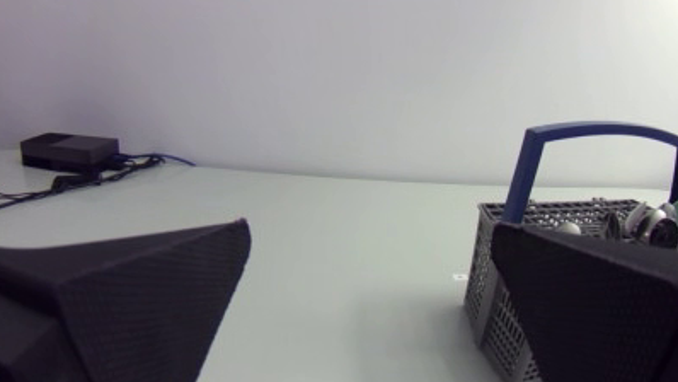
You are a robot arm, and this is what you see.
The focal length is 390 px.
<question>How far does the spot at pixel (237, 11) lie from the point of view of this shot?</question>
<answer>Its depth is about 0.713 meters.</answer>
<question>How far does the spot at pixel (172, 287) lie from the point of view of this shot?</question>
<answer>Its depth is about 0.071 meters.</answer>
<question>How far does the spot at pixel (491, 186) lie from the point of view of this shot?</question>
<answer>Its depth is about 0.788 meters.</answer>
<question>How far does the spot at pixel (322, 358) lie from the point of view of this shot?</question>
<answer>Its depth is about 0.320 meters.</answer>
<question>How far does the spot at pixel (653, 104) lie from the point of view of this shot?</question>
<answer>Its depth is about 0.729 meters.</answer>
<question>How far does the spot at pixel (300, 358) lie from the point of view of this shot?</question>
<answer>Its depth is about 0.317 meters.</answer>
